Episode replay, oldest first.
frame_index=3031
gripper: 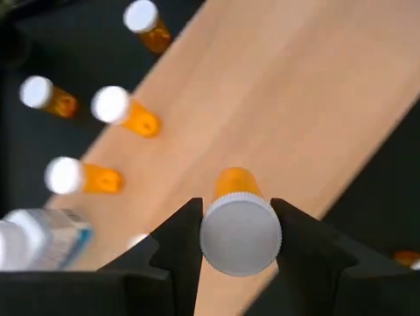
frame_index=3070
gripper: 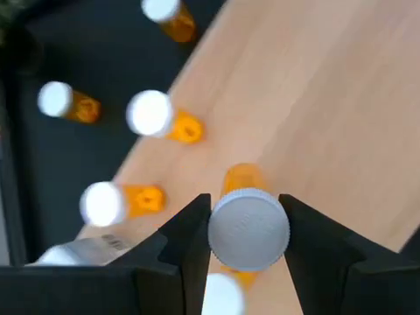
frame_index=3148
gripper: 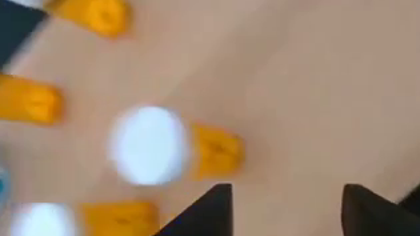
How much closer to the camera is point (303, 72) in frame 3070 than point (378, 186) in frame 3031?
14.0 cm

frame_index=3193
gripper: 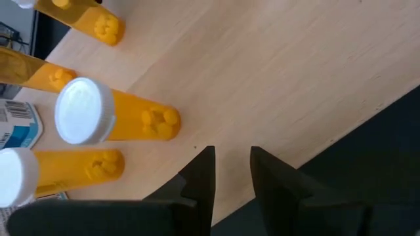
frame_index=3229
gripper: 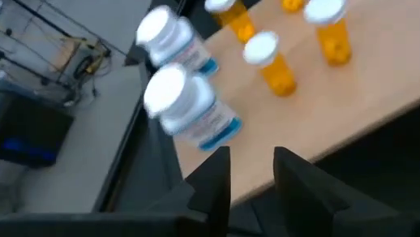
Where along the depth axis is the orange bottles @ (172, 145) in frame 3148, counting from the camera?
13.7 cm

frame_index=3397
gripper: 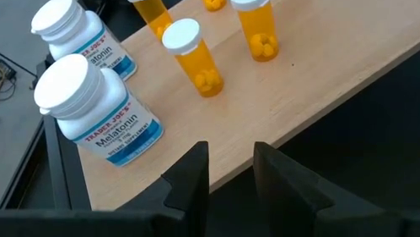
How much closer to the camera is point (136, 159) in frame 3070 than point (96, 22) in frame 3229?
267.3 cm

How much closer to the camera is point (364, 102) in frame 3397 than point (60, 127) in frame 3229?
194.0 cm

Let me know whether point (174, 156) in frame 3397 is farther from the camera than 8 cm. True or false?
true

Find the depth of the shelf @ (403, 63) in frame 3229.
19.1 cm

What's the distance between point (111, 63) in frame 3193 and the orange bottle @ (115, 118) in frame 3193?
9.5 cm

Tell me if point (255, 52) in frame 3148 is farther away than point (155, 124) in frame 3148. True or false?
true

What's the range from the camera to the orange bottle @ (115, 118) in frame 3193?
8.4 cm

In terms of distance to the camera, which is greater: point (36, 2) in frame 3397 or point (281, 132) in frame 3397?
point (36, 2) in frame 3397

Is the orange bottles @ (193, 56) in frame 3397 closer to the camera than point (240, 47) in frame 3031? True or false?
true

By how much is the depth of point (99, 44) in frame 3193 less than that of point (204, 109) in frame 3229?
3.7 cm

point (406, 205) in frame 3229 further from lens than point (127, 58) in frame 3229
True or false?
false

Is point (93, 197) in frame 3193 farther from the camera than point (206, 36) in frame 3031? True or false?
false

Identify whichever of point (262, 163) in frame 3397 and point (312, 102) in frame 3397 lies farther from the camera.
point (312, 102) in frame 3397

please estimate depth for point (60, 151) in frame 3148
23.5 cm

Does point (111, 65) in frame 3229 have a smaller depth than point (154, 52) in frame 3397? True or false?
false

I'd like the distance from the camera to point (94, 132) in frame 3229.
210.5 cm

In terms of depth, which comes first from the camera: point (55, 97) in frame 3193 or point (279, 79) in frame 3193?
point (279, 79) in frame 3193

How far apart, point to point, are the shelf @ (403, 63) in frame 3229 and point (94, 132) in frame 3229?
218.8 cm

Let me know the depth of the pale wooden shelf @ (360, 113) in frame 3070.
17.7 cm

